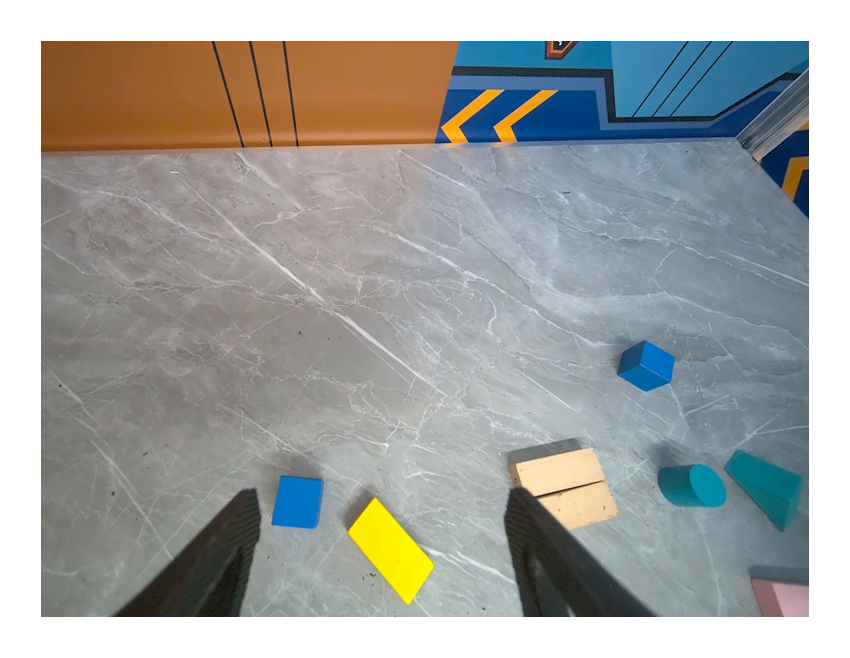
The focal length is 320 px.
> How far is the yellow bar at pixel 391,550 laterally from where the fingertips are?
right 0.7 centimetres
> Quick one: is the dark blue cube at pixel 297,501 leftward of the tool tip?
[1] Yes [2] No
1
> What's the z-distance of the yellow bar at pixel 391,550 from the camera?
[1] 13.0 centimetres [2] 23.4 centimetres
2
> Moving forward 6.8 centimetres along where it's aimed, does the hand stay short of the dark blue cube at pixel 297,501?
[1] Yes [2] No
1
